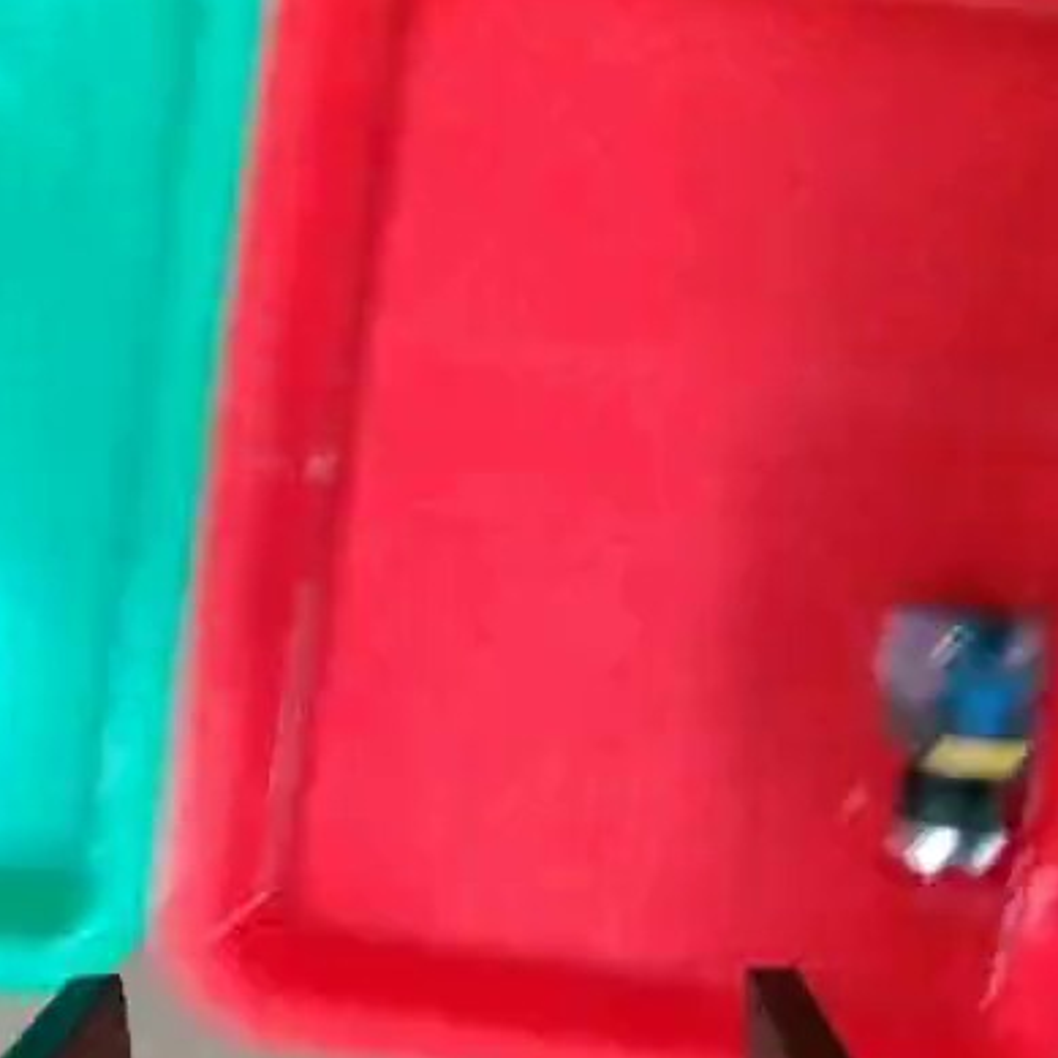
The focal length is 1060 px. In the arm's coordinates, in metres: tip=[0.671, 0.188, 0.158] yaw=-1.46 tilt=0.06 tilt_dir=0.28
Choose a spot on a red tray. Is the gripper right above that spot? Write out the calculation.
Red tray: pixel (441, 999)
Spot straight below the gripper: (481, 766)
Error right in the picture ≈ -0.011 m
Error up in the picture ≈ -0.061 m
Picture right, in the arm's axes = (cos(yaw), sin(yaw)) = (cos(-1.46), sin(-1.46)) = (0.111, -0.994)
Picture up, in the arm's axes = (-sin(yaw), cos(yaw)) = (0.994, 0.111)
Move = error right × picture right + error up × picture up = -0.011 × (0.111, -0.994) + (-0.061) × (0.994, 0.111) = (-0.062, 0.004) m
Goal = tip + move = (0.671, 0.188) + (-0.062, 0.004) = (0.609, 0.192) m
Length of the move = √((-0.062)² + 0.004²) = 0.062 m
Lined up (within 0.02 m)? 0.062 ≥ 0.02, so no
